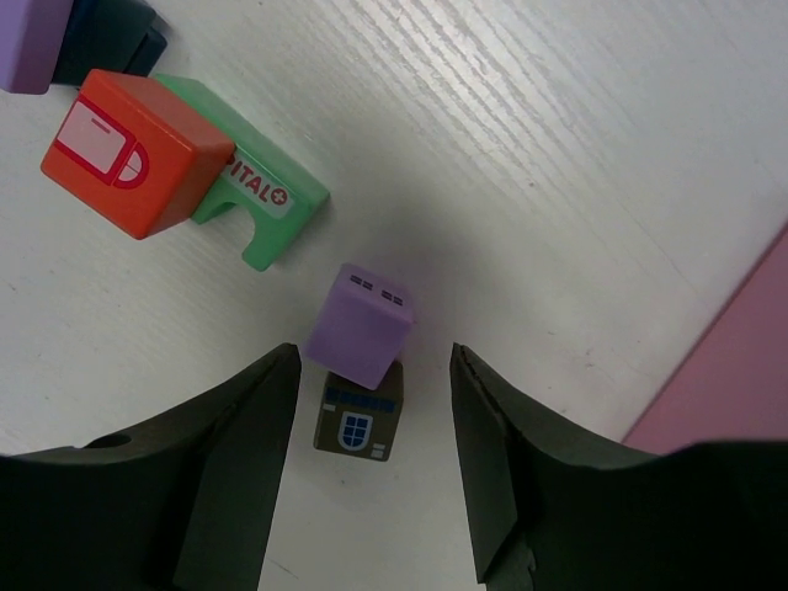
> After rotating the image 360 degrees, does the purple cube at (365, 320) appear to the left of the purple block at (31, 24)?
no
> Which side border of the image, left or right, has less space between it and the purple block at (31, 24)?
left
